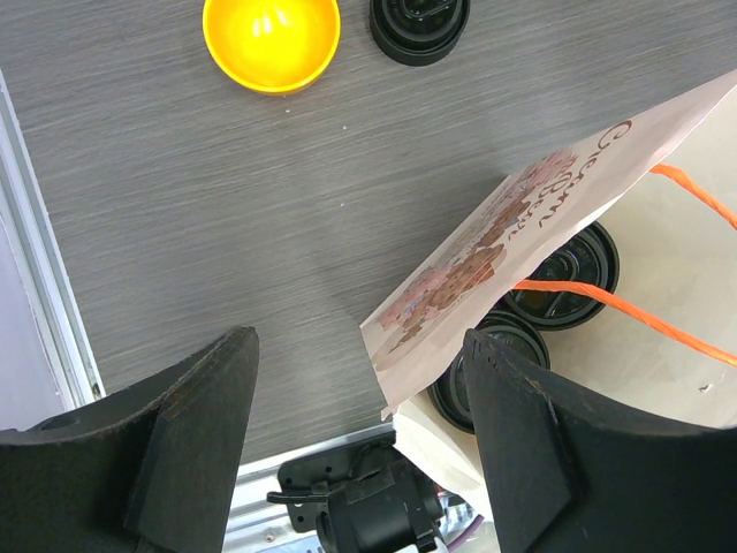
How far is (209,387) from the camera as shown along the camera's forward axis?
0.335ft

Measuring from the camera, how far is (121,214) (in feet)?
1.39

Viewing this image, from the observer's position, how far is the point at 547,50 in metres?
0.44

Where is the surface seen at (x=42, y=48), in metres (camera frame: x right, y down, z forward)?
(-0.302, -0.212, 0.412)

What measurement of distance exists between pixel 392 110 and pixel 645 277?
263 millimetres

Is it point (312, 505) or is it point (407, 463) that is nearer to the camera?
point (407, 463)

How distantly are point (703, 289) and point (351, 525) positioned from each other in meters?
0.27

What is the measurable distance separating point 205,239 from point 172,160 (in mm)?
80

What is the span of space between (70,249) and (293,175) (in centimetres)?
22.1

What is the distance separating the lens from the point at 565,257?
29.8 cm

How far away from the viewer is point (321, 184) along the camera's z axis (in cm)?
43.2

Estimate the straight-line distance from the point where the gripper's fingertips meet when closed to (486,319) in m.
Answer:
0.17

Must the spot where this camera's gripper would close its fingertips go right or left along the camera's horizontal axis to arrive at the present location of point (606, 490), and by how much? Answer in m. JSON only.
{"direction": "right", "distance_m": 0.036}

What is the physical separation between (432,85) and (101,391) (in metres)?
0.43

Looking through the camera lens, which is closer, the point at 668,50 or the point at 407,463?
the point at 407,463

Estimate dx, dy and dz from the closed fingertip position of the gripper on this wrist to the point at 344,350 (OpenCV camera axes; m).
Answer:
(-0.021, 0.052, 0.291)

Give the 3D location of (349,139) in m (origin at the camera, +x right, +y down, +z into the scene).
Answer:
(-0.019, -0.133, 0.431)

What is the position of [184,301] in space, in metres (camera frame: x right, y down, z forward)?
(-0.176, 0.021, 0.430)

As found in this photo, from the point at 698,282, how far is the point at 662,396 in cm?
7.8

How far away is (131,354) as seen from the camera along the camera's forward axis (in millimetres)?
430

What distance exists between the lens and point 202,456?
0.10 meters

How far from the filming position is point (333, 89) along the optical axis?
42.8cm

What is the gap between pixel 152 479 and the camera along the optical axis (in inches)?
2.96

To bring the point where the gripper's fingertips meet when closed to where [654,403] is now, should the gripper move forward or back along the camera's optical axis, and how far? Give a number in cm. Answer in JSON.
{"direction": "forward", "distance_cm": 10.3}

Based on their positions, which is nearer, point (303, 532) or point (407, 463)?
point (407, 463)
